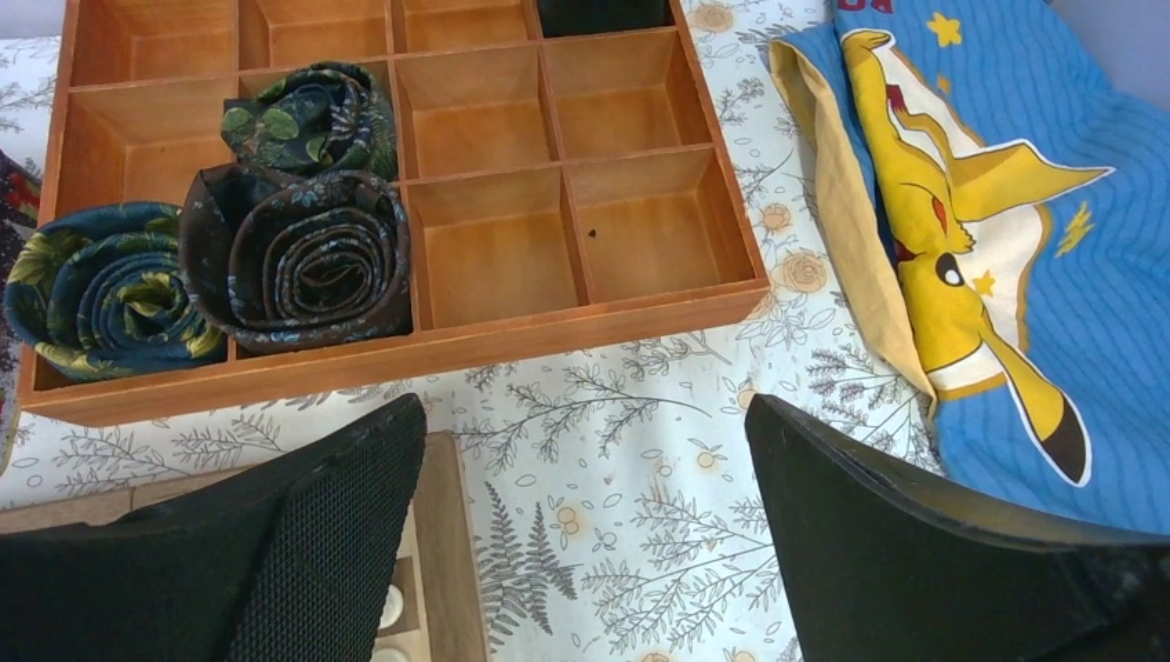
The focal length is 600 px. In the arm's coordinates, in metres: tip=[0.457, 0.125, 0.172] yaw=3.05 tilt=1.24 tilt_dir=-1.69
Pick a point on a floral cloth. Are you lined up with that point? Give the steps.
Floral cloth: at (294, 247)
Where the gripper would land, going straight down: (570, 490)
Error right in the picture ≈ -0.140 m
Error up in the picture ≈ 0.114 m
Picture right, in the arm's axes = (cos(yaw), sin(yaw)) = (cos(3.05), sin(3.05)) = (-0.996, 0.091)
Picture up, in the arm's axes = (-sin(yaw), cos(yaw)) = (-0.091, -0.996)
Move = error right · picture right + error up · picture up = -0.140 · (-0.996, 0.091) + 0.114 · (-0.091, -0.996) = (0.129, -0.126) m
New position = tip + move = (0.457, 0.125) + (0.129, -0.126) = (0.586, -0.001) m
Distance to move = √(0.129² + (-0.126)²) = 0.180 m
Lined up (within 0.02 m)? 0.180 ≥ 0.02, so no
